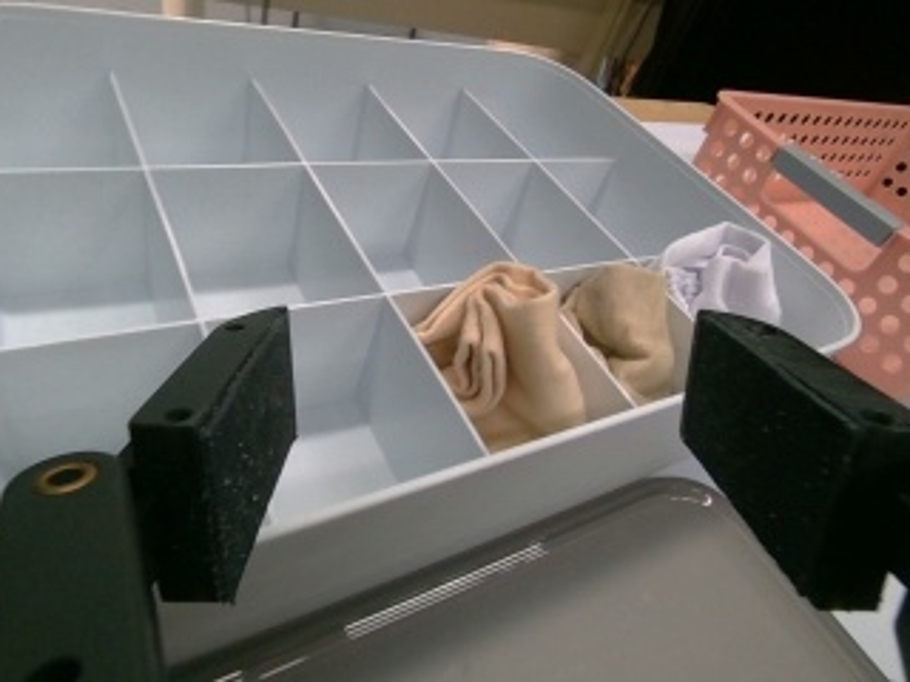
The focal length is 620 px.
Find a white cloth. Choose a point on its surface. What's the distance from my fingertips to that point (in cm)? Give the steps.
Where the fingertips would meet: pixel (481, 381), depth ≈ 11.4 cm
White cloth: pixel (715, 262), depth ≈ 26.6 cm
Forward = object depth − fingertip depth = 26.6 − 11.4 = 15.2 cm
Right of the fingertips ≈ 11.4 cm
Down from the fingertips ≈ -4.1 cm
Distance = √(forward² + right² + down²) = √(15.2² + 11.4² + (-4.1)²) = 19.4 cm
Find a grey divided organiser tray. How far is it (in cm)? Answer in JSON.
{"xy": [180, 174], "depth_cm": 23.0}
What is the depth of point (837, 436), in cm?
7.0
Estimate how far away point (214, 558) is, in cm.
7.2
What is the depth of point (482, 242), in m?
0.261
